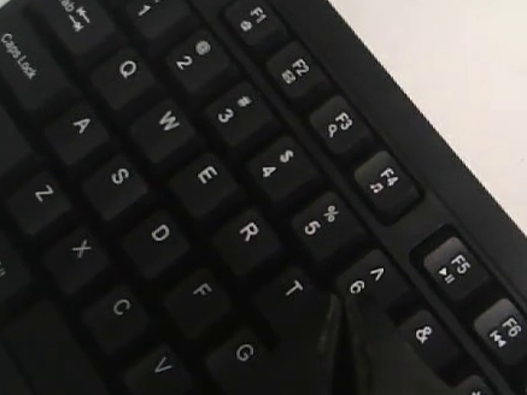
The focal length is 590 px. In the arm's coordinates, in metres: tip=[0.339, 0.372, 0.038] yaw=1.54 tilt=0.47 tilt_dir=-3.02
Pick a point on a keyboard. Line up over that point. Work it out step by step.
Keyboard: at (186, 158)
Going straight down, the gripper lands at: (346, 347)
Error right in the picture ≈ -0.044 m
Error up in the picture ≈ 0.049 m
Picture right, in the arm's axes = (cos(yaw), sin(yaw)) = (cos(1.54), sin(1.54)) = (0.031, 1.000)
Picture up, in the arm's axes = (-sin(yaw), cos(yaw)) = (-1.000, 0.031)
Move = error right * picture right + error up * picture up = -0.044 * (0.031, 1.000) + 0.049 * (-1.000, 0.031) = (-0.050, -0.042) m
New position = tip + move = (0.339, 0.372) + (-0.050, -0.042) = (0.289, 0.330) m
Distance to move = sqrt((-0.050)^2 + (-0.042)^2) = 0.065 m
Already lined up (within 0.02 m)? 0.065 >= 0.02, so no
